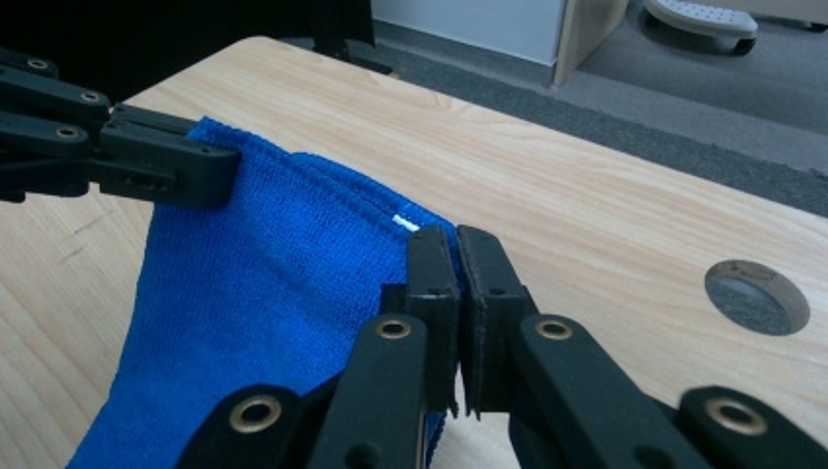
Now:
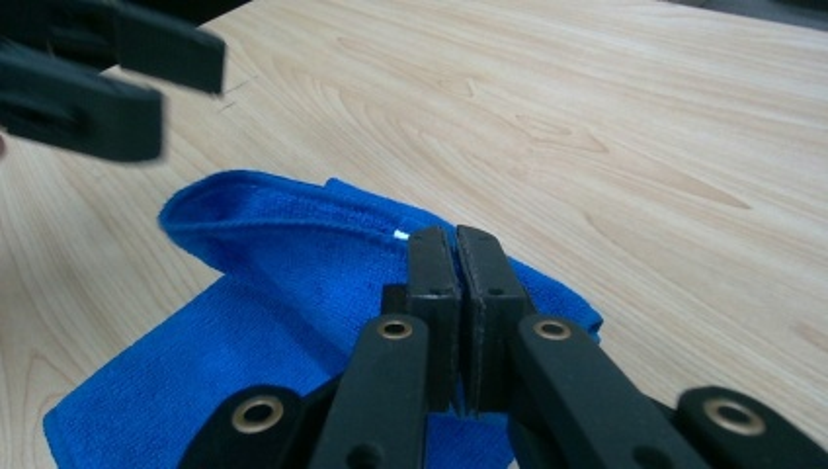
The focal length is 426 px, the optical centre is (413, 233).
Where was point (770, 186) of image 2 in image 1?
hidden
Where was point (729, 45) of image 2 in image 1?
[573, 176]
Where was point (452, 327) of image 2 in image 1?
on the gripper
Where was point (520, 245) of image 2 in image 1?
hidden
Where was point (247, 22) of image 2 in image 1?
hidden
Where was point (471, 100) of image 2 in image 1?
hidden
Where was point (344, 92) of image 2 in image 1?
hidden
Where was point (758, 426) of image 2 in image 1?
on the gripper
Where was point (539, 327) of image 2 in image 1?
on the gripper
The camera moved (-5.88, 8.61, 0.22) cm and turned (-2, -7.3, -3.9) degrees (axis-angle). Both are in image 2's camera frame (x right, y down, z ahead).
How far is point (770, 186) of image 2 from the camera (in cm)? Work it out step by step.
In image 1: hidden, so can't triangulate
Depth: about 20.9 cm
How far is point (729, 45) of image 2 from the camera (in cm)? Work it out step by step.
In image 1: (573, 176)
Lens distortion: small
Corrected for the turn = (573, 176) rotated by (2, 7.3, 3.9) degrees = (644, 171)
Shift in y = 171 - 45 = 126 px
Pixels from centre = 171 - 233 = -62 px
Depth = (focal length * move down - pixels from centre * move ahead) / shift = (426 * 8.61 - (-62) * 0.22) / 126 = (3667.86 - (-13.64)) / 126 = 3681.5 / 126 = 29.2 cm
